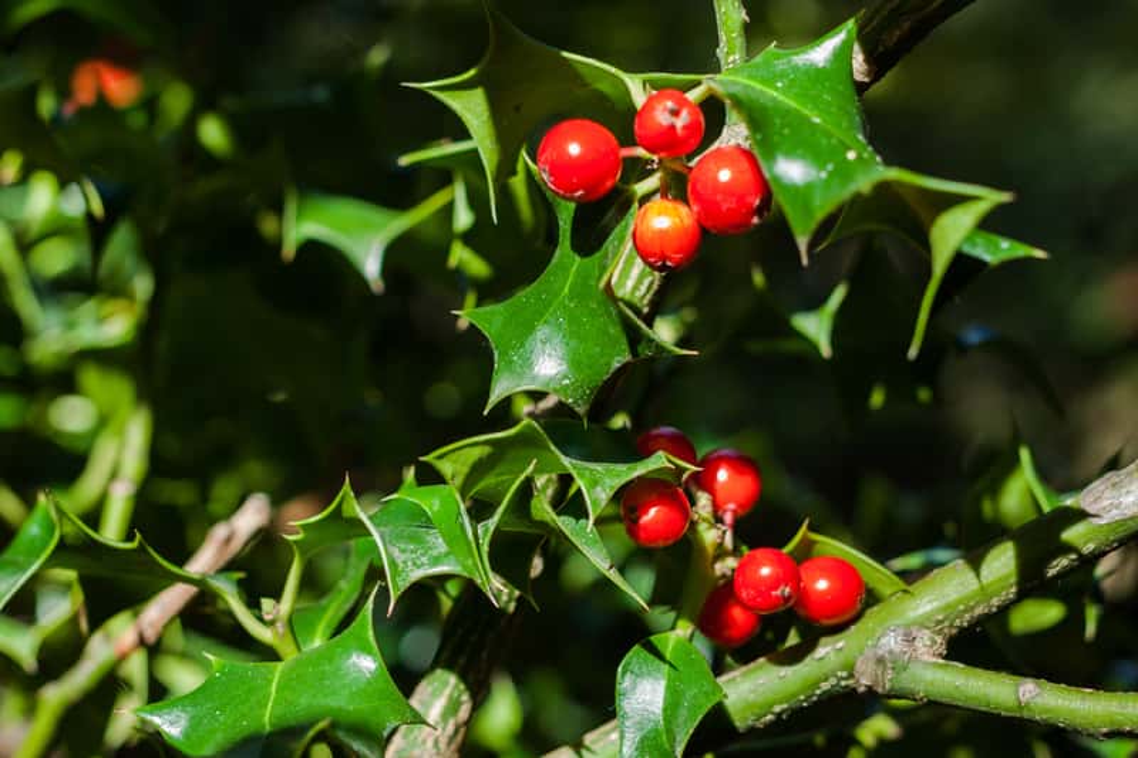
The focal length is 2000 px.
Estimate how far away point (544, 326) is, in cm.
22.0
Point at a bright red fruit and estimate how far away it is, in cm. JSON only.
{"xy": [579, 159], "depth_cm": 21.3}
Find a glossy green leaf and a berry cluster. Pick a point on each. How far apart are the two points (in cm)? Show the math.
Glossy green leaf: pixel (288, 696), depth ≈ 21.9 cm
Berry cluster: pixel (754, 566), depth ≈ 22.5 cm
Offset in the image plane ≈ 5.3 cm
Depth offset = 22.5 - 21.9 = 0.6 cm
Straight-line distance = sqrt(offset in the image plane^2 + depth offset^2) = sqrt(5.3^2 + 0.6^2) = 5.3 cm
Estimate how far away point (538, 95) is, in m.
0.223
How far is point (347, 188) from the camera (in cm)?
31.2
